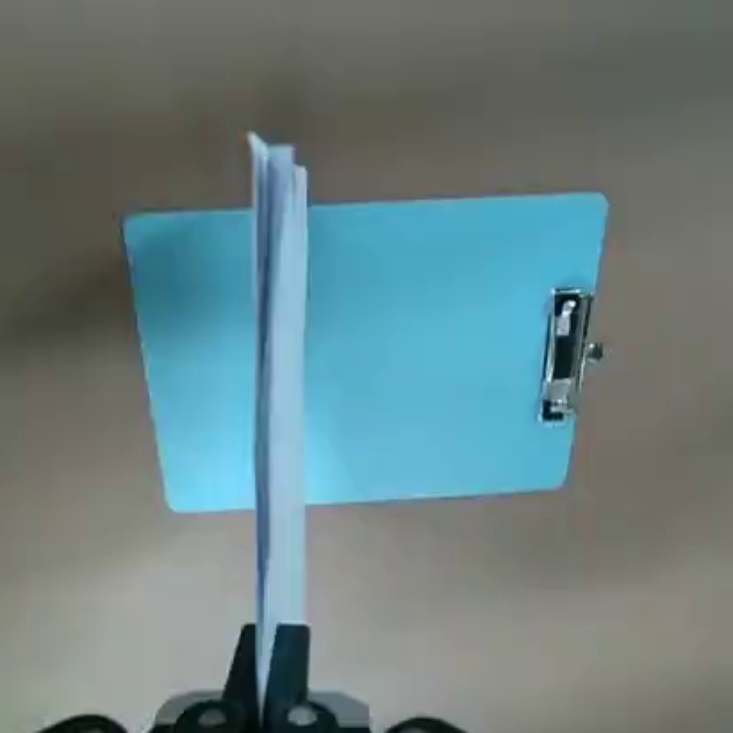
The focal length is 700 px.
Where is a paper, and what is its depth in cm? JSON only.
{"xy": [279, 179], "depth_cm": 15.9}
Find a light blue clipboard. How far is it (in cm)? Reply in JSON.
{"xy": [428, 293], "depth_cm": 46.6}
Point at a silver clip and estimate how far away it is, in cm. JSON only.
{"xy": [571, 352], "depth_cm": 49.0}
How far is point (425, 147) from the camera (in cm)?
42.4
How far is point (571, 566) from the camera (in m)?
0.585
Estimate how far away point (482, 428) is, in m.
0.516
